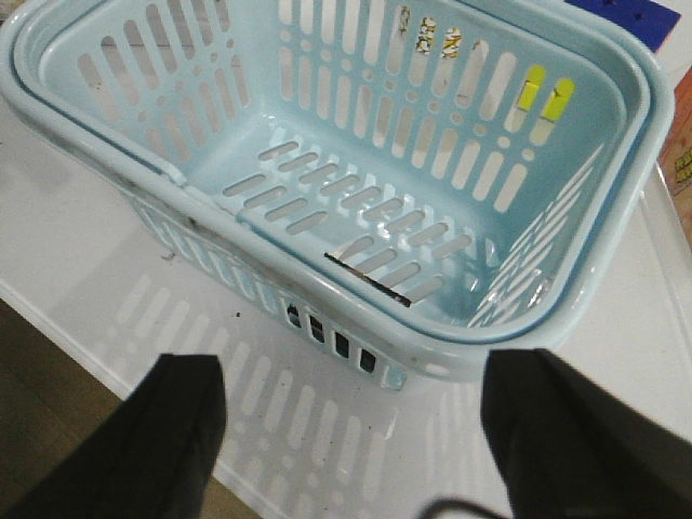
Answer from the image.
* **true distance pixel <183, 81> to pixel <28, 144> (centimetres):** 18.5
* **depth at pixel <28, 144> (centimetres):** 47.3
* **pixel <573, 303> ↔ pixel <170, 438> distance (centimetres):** 17.5
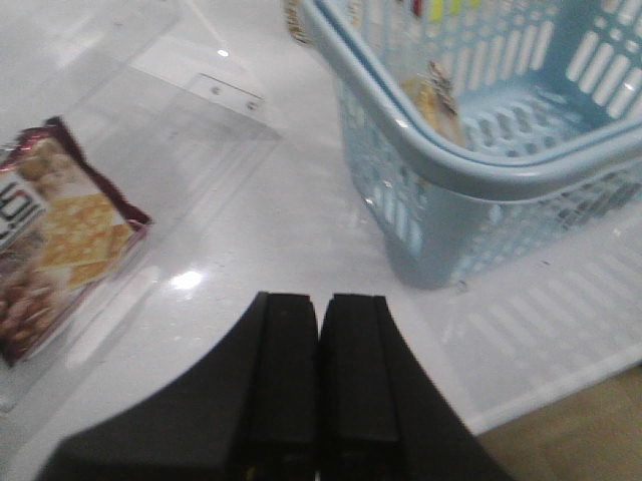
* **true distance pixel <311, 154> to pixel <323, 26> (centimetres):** 19.5
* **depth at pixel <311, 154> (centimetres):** 49.4
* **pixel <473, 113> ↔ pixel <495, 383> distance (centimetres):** 27.4
